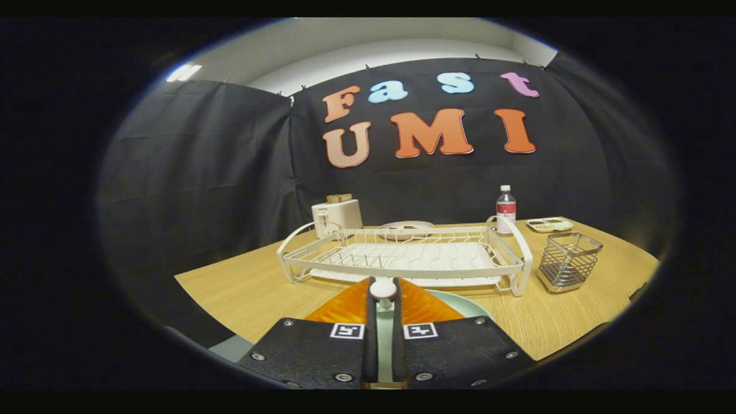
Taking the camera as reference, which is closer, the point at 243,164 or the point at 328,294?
the point at 328,294

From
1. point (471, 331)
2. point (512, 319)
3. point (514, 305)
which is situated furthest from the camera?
point (514, 305)

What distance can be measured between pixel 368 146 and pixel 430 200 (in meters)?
0.42

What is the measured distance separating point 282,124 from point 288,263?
1.13 m

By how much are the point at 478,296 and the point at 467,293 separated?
2.0 centimetres

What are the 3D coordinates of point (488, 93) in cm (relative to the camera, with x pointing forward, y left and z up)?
(64.8, -54.4, 60.9)

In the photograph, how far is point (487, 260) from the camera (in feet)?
1.15

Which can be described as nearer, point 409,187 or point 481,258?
point 481,258

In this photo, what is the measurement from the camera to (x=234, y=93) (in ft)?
2.63

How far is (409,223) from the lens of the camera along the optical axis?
79.7 cm

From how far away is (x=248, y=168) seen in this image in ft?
3.06

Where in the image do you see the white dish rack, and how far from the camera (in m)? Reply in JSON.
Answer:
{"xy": [403, 258], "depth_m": 0.454}

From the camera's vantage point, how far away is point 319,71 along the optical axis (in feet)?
3.63

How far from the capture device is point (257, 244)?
3.094 feet

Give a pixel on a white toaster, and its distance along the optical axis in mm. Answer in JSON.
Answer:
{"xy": [337, 216], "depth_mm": 692}

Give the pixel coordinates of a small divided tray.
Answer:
[549, 225]

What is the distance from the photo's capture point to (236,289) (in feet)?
1.08

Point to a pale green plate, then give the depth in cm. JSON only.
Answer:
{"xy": [464, 303], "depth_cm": 20.4}

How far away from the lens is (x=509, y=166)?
67.1 centimetres

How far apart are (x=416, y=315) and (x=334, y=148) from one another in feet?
3.42

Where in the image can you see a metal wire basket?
(569, 261)

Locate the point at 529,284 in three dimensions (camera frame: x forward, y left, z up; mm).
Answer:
(220, -261, -144)

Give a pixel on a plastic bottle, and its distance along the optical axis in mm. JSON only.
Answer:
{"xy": [505, 210], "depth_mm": 482}
